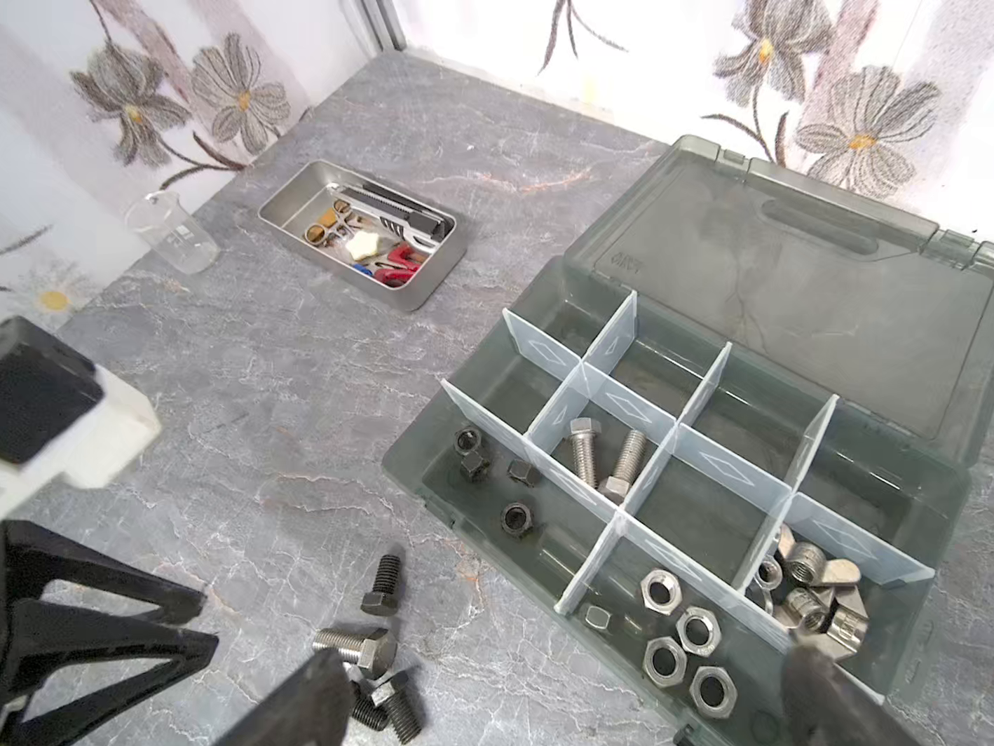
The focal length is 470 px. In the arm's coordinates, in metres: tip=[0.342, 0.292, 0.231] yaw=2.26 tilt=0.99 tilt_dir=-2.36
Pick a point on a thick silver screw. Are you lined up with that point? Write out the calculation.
Thick silver screw: at (584, 428)
Where the gripper would land if lowered vertically: (607, 692)
Gap right in the picture ≈ -0.008 m
Gap up in the picture ≈ 0.148 m
Picture right, in the arm's axes = (cos(yaw), sin(yaw)) = (cos(2.26), sin(2.26)) = (-0.636, 0.772)
Picture up, in the arm's axes = (-sin(yaw), cos(yaw)) = (-0.772, -0.636)
Move = gap right · picture right + gap up · picture up = -0.008 · (-0.636, 0.772) + 0.148 · (-0.772, -0.636) = (-0.109, -0.100) m
Goal = tip + move = (0.342, 0.292) + (-0.109, -0.100) = (0.233, 0.192) m
Length of the move = √((-0.109)² + (-0.100)²) = 0.148 m
Lined up (within 0.02 m)? 0.148 ≥ 0.02, so no
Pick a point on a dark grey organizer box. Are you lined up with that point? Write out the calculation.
Dark grey organizer box: at (758, 404)
Where the gripper would land if lowered vertically: (607, 692)
Gap right in the picture ≈ 0.114 m
Gap up in the picture ≈ 0.168 m
Picture right, in the arm's axes = (cos(yaw), sin(yaw)) = (cos(2.26), sin(2.26)) = (-0.636, 0.772)
Picture up, in the arm's axes = (-sin(yaw), cos(yaw)) = (-0.772, -0.636)
Move = gap right · picture right + gap up · picture up = 0.114 · (-0.636, 0.772) + 0.168 · (-0.772, -0.636) = (-0.202, -0.019) m
Goal = tip + move = (0.342, 0.292) + (-0.202, -0.019) = (0.140, 0.273) m
Length of the move = √((-0.202)² + (-0.019)²) = 0.203 m
Lined up (within 0.02 m)? 0.203 ≥ 0.02, so no
